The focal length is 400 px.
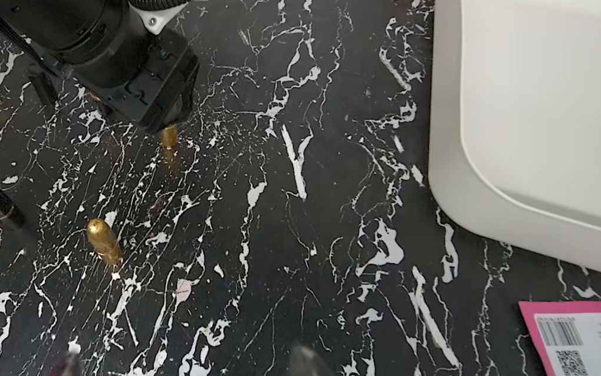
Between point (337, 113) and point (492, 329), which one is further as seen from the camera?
point (337, 113)

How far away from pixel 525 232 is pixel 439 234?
0.06 m

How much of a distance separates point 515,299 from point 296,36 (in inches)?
12.72

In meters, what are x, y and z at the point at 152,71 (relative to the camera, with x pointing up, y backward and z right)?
(0.072, -0.246, -0.098)

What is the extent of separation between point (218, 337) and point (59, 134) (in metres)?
0.25

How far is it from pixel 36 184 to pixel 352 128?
33.2 cm

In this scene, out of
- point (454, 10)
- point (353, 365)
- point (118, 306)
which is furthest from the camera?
point (454, 10)

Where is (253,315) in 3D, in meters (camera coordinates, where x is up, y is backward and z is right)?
(-0.099, -0.347, -0.042)

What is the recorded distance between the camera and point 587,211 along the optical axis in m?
0.46

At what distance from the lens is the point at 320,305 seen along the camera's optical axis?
0.36 m

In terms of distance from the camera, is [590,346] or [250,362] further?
[590,346]

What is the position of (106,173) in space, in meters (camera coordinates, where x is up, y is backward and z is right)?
(0.012, -0.363, -0.193)

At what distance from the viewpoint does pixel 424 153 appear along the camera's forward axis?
45.3 cm

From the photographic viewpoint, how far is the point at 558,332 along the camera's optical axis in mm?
400

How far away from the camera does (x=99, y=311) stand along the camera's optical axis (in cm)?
31.5

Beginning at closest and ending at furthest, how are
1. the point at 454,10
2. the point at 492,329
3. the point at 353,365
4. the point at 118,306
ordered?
the point at 118,306 → the point at 353,365 → the point at 492,329 → the point at 454,10

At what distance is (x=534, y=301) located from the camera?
40.7 cm

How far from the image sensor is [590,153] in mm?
492

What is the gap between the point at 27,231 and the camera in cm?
32.3

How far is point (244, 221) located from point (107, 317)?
0.14 metres

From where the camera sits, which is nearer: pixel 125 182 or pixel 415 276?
pixel 125 182

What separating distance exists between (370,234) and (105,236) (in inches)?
9.40

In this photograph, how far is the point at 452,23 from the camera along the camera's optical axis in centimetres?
45.1
